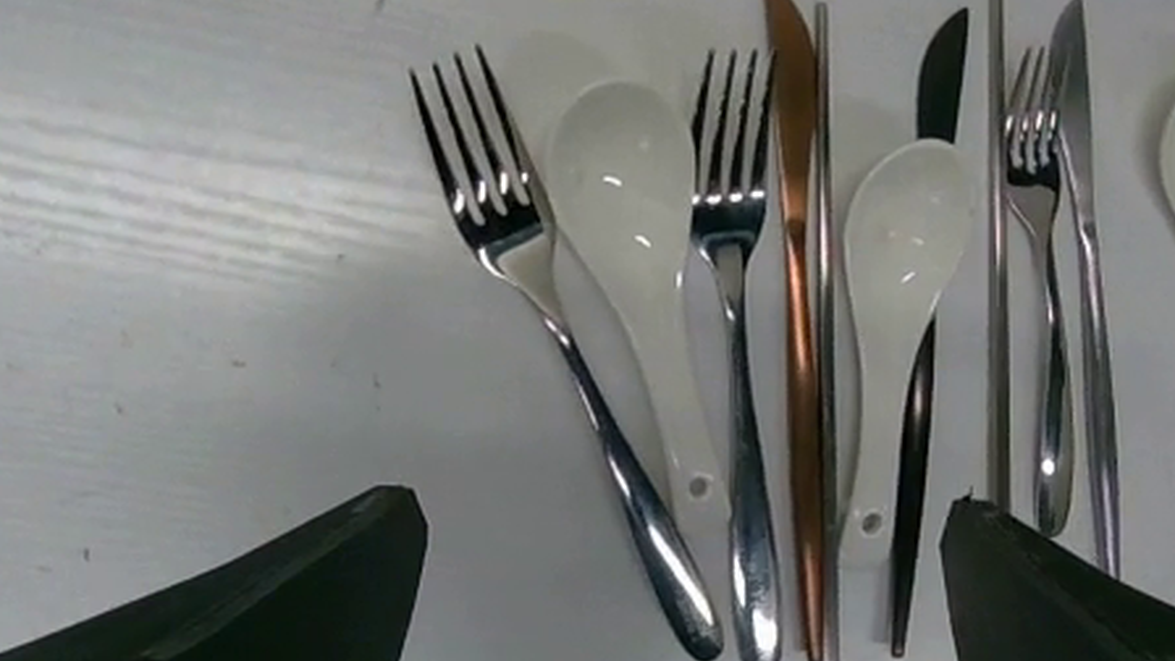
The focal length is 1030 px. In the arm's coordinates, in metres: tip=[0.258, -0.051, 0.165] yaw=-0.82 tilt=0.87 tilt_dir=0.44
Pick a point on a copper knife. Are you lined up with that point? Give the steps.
Copper knife: pixel (788, 35)
Where the gripper would land if lowered straight down: (509, 421)
Gap right in the image ≈ 0.083 m
Gap up in the image ≈ 0.115 m
Image right, in the arm's axes = (cos(yaw), sin(yaw)) = (cos(-0.82), sin(-0.82)) = (0.682, -0.731)
Image up, in the arm's axes = (-sin(yaw), cos(yaw)) = (0.731, 0.682)
Move = gap right * image right + gap up * image up = 0.083 * (0.682, -0.731) + 0.115 * (0.731, 0.682) = (0.141, 0.018) m
Target = tip + move = (0.258, -0.051) + (0.141, 0.018) = (0.399, -0.033) m
Distance to move = sqrt(0.141^2 + 0.018^2) = 0.142 m
Lined up (within 0.02 m)? 0.142 >= 0.02, so no
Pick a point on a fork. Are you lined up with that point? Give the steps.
Fork: pixel (730, 195)
Where the gripper would land if lowered straight down: (509, 421)
Gap right in the image ≈ 0.066 m
Gap up in the image ≈ 0.067 m
Image right, in the arm's axes = (cos(yaw), sin(yaw)) = (cos(-0.82), sin(-0.82)) = (0.682, -0.731)
Image up, in the arm's axes = (-sin(yaw), cos(yaw)) = (0.731, 0.682)
Move = gap right * image right + gap up * image up = 0.066 * (0.682, -0.731) + 0.067 * (0.731, 0.682) = (0.094, -0.003) m
Target = tip + move = (0.258, -0.051) + (0.094, -0.003) = (0.352, -0.054) m
Distance to move = sqrt(0.094^2 + (-0.003)^2) = 0.094 m
Lined up (within 0.02 m)? 0.094 >= 0.02, so no
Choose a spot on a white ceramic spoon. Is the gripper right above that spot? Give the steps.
White ceramic spoon: pixel (911, 219)
Where the gripper would land if lowered straight down: (509, 421)
Gap right in the image ≈ 0.120 m
Gap up in the image ≈ 0.061 m
Image right, in the arm's axes = (cos(yaw), sin(yaw)) = (cos(-0.82), sin(-0.82)) = (0.682, -0.731)
Image up, in the arm's axes = (-sin(yaw), cos(yaw)) = (0.731, 0.682)
Move = gap right * image right + gap up * image up = 0.120 * (0.682, -0.731) + 0.061 * (0.731, 0.682) = (0.126, -0.046) m
Target = tip + move = (0.258, -0.051) + (0.126, -0.046) = (0.384, -0.097) m
Distance to move = sqrt(0.126^2 + (-0.046)^2) = 0.134 m
Lined up (within 0.02 m)? 0.134 >= 0.02, so no
